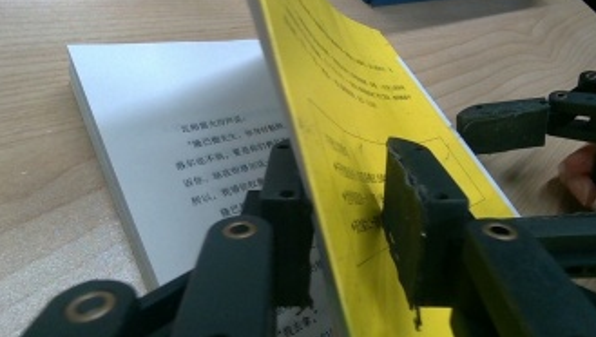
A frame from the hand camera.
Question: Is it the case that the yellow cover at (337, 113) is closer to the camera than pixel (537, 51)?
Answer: yes

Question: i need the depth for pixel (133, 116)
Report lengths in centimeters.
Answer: 13.3 cm

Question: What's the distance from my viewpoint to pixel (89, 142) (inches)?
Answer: 5.3 in

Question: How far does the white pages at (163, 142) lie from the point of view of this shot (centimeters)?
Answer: 13.3 cm

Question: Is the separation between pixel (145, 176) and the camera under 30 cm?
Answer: yes

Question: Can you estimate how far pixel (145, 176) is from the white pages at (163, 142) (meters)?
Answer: 0.014 m

